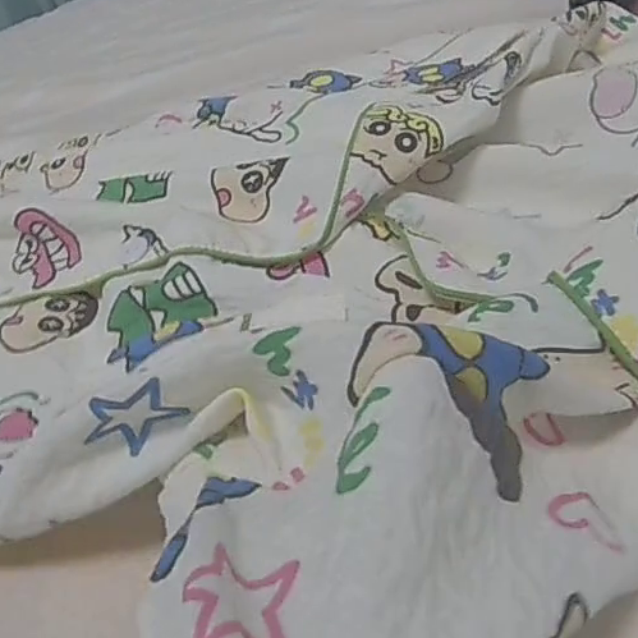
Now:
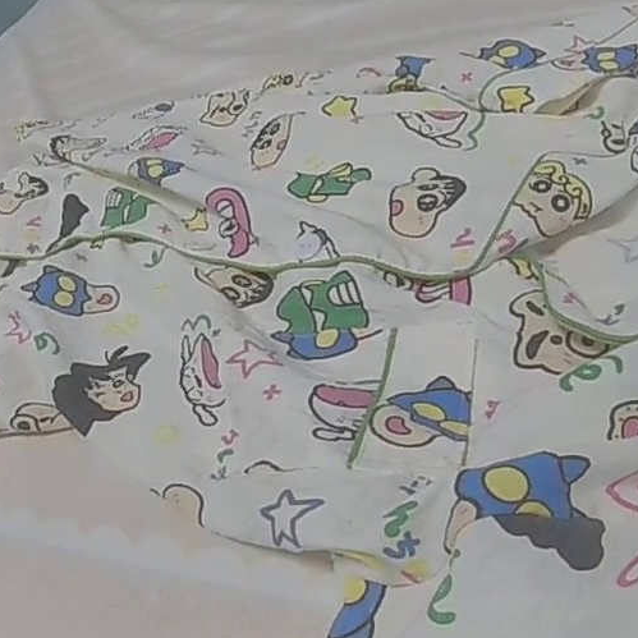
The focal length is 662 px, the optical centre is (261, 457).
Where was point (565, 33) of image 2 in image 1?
[381, 58]
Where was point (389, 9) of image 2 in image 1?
[194, 71]
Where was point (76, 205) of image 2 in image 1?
out of view
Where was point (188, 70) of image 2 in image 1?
out of view
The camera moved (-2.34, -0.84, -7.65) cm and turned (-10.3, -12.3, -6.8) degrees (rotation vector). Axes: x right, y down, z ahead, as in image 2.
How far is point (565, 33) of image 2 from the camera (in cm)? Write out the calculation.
Same point in image 1: (381, 58)
Lens distortion: too large to triangulate
Depth ≈ 36.1 cm
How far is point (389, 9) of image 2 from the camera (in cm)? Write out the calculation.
Same point in image 1: (194, 71)
Lens distortion: too large to triangulate
Depth ≈ 50.7 cm
